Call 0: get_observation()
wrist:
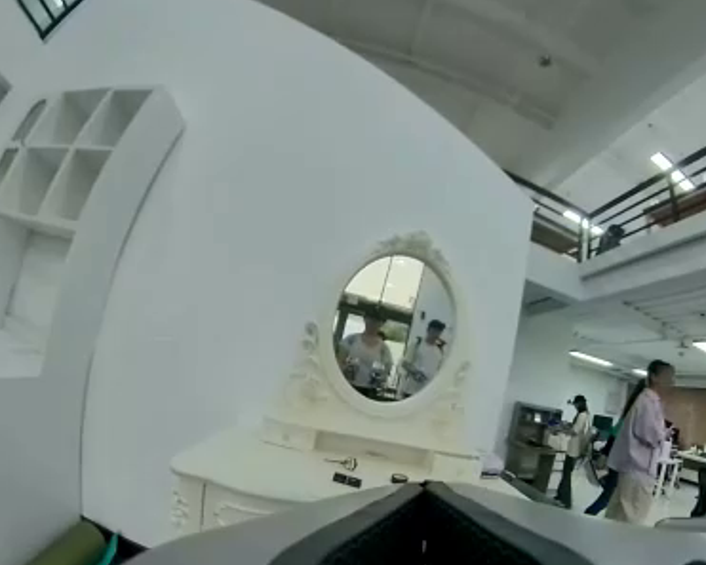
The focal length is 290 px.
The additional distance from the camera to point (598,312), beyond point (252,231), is 5.8 feet.
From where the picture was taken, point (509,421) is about 10.8 feet away.
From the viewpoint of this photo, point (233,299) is 3.5 feet away.
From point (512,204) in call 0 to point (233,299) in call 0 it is 4.2 feet.
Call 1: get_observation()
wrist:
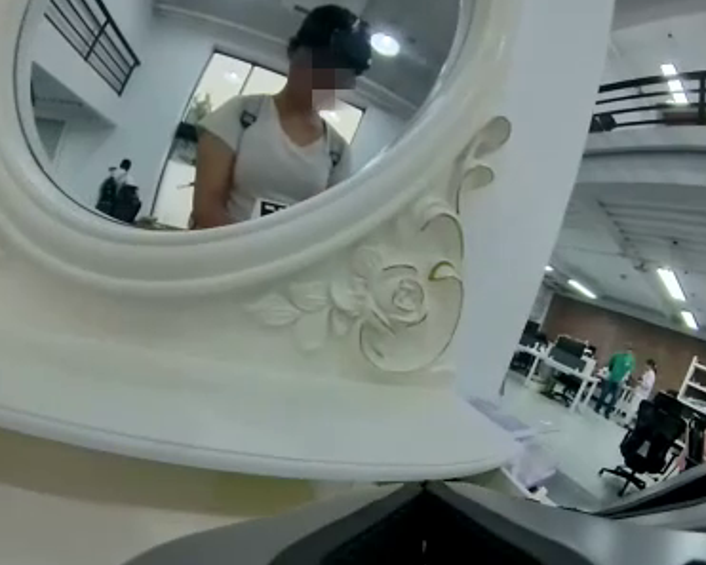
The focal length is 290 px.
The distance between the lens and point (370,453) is 0.6 feet.
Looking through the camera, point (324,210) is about 0.8 feet away.
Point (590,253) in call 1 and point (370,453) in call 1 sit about 14.5 feet from each other.
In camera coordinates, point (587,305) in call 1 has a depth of 11.6 feet.
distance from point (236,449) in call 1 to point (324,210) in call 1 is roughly 0.6 feet
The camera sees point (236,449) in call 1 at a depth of 0.5 feet.
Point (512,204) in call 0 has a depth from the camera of 4.0 feet.
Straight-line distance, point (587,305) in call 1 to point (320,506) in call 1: 16.4 feet.
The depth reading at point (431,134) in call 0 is 4.2 feet.
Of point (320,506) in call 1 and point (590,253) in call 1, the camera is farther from point (590,253) in call 1.
